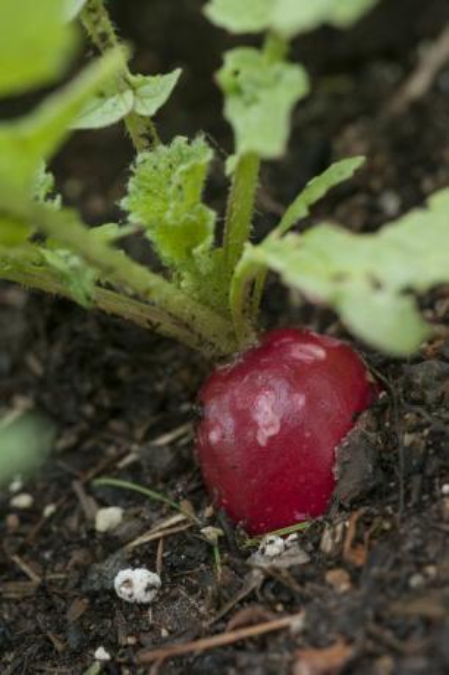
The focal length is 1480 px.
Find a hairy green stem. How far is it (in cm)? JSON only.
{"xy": [239, 236], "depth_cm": 22.4}
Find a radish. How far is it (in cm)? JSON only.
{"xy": [279, 427], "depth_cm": 22.1}
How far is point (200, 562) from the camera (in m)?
0.23
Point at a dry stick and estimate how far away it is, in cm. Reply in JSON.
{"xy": [219, 639], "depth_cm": 20.7}
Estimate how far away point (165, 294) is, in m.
0.22
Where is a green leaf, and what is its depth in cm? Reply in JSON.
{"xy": [172, 200], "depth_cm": 21.6}
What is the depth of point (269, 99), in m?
0.20
